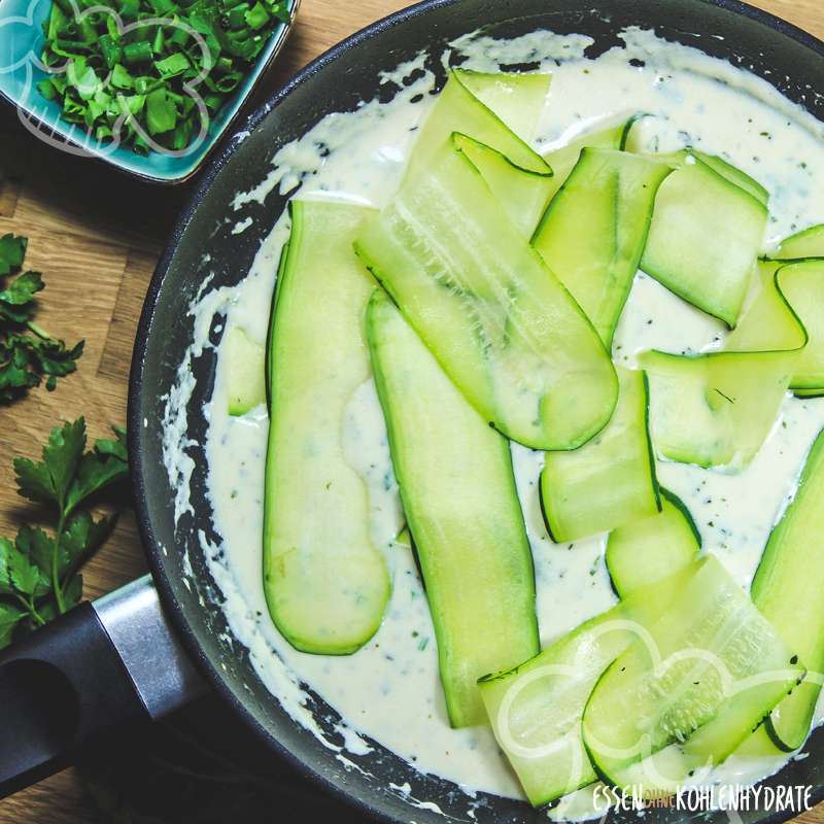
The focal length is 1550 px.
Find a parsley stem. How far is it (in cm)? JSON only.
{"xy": [56, 559], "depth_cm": 52.0}
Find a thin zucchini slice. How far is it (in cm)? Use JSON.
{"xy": [310, 444], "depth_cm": 49.8}
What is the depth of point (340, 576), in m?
0.500
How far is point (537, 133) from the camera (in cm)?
51.5
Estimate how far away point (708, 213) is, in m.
0.502
